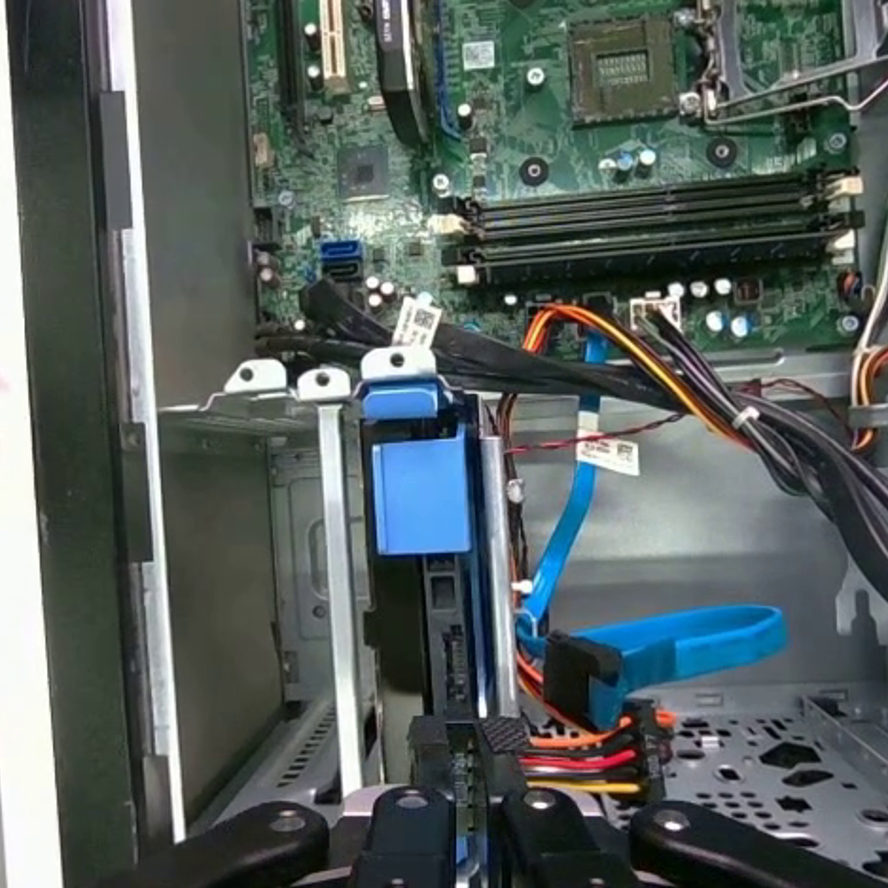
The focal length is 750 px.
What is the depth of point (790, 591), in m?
0.315
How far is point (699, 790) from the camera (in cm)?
24.7
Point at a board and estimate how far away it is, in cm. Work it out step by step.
Position in the image: (339, 180)
Opposite edges: (254, 175), (750, 175)
Apparent span = 750 − 254 = 496 px
True span ≈ 20.5 cm
Distance = focal length × true span ÷ apparent span = 750 × 20.5 ÷ 496 = 31.0 cm
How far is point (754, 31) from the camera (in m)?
0.299
